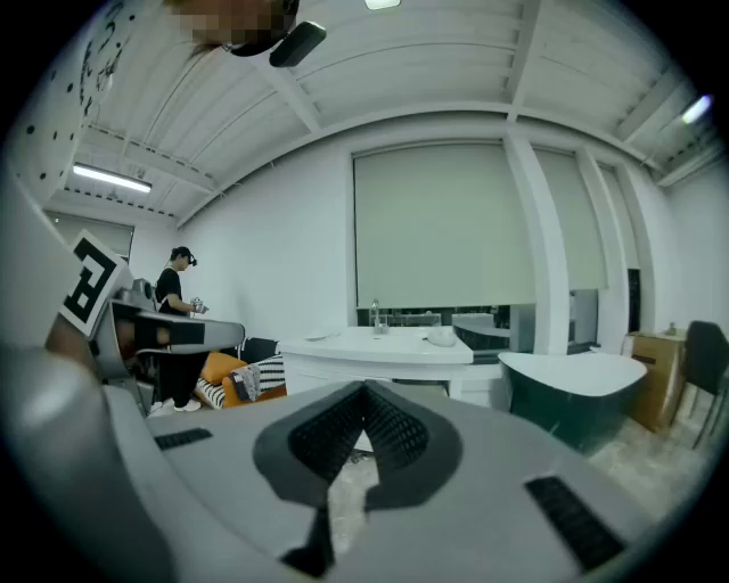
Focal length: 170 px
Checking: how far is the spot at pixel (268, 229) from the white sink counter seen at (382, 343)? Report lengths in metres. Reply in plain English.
Roughly 1.55 meters in a straight line.
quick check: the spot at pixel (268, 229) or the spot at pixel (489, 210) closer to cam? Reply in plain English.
The spot at pixel (489, 210), I think.
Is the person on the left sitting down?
No, they're standing.
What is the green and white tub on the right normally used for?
Bathing
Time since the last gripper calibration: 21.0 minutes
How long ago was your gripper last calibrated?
21.0 minutes
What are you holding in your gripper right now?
Nothing
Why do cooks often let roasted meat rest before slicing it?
Resting helps the meat hold on to its juices when it is cut.
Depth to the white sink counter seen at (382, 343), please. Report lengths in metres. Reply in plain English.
Roughly 1.05 meters from the viewpoint.
